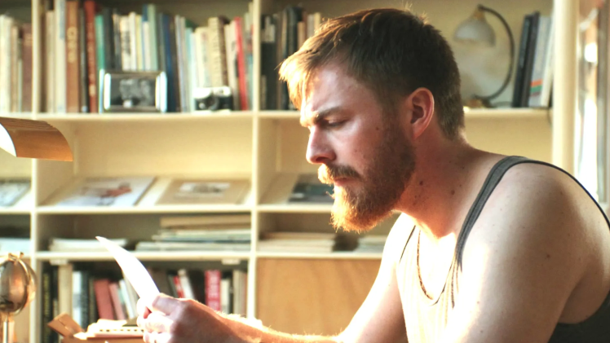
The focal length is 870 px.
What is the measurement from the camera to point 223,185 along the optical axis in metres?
3.21

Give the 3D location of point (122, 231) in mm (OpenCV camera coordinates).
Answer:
(-707, 235, 3397)

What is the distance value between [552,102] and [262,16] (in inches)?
41.2

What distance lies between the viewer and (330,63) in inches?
57.5

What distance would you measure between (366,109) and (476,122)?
183 cm

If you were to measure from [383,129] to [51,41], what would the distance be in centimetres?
205

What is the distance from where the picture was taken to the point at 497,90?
10.0ft

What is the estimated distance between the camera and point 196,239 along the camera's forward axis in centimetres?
308

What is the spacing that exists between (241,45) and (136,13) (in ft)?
1.39

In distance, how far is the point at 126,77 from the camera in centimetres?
309

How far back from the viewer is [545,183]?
3.88ft

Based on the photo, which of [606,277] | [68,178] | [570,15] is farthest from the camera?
[68,178]

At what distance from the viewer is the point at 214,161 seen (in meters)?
3.36

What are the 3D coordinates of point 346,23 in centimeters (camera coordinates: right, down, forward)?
(7, -25, 149)

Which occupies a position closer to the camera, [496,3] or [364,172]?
[364,172]

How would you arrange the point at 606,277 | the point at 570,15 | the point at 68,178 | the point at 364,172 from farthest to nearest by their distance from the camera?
1. the point at 68,178
2. the point at 570,15
3. the point at 364,172
4. the point at 606,277

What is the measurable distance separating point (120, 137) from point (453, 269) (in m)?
2.33

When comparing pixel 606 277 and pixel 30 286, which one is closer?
pixel 606 277

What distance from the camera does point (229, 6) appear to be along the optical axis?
3.37 metres

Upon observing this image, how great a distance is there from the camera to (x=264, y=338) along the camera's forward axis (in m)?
1.46

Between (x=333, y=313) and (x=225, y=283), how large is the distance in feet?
1.37

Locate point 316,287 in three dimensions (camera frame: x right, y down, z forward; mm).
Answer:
(38, 399, 2982)

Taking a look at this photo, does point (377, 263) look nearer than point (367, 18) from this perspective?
No
